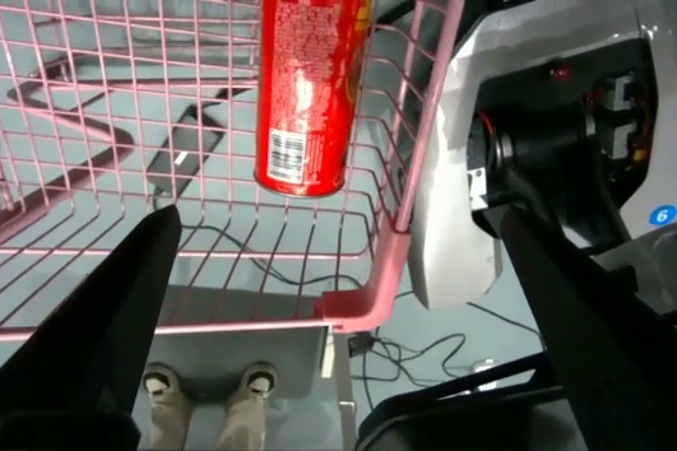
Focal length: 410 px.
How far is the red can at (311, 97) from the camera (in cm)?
24.9
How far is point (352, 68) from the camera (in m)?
0.23
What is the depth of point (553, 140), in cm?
74.0
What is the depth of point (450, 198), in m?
0.77
